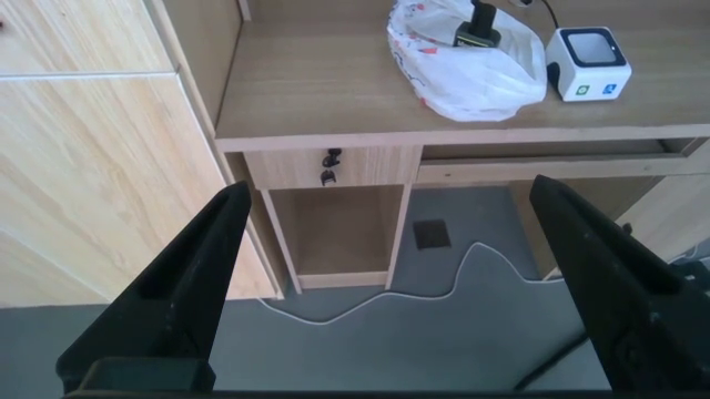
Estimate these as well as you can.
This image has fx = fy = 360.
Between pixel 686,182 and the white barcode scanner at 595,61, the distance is 37cm.
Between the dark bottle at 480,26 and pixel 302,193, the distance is 76cm.
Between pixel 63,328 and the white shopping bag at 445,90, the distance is 119cm.
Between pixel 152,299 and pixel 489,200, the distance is 135cm.
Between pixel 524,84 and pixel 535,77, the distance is 8cm.
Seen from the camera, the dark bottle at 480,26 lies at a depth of 53cm.
